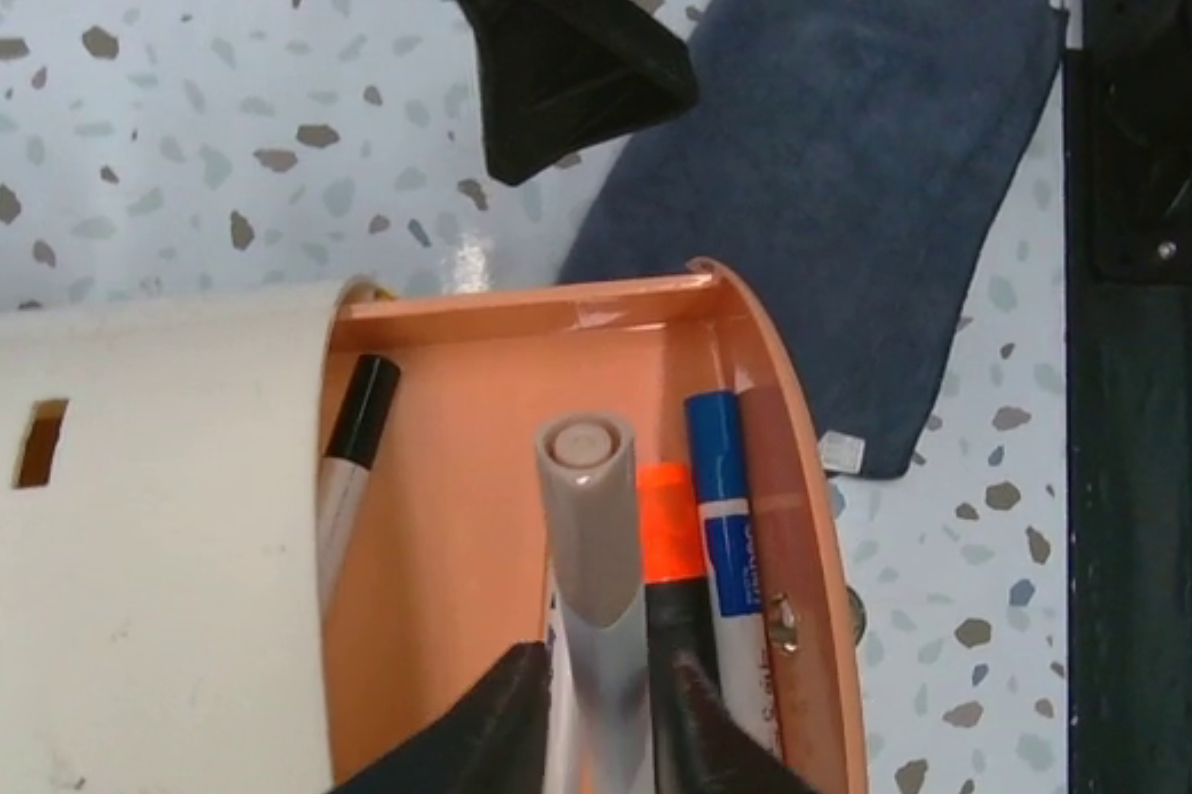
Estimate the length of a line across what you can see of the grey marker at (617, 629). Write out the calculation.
Real size ≈ 1.2 cm
Edge pixels: (569, 633), (647, 627)
Size in the image = √((647 - 569)² + (633 - 627)²) = 78 px
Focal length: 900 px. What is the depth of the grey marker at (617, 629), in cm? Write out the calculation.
Distance from the camera = focal length · real size / size in the image = 900 · 1.2 / 78 = 13.8 cm
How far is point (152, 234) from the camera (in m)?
0.422
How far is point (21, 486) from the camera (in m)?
0.174
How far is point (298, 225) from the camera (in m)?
0.430
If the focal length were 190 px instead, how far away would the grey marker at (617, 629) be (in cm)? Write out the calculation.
Distance from the camera = focal length · real size / size in the image = 190 · 1.2 / 78 = 2.9 cm
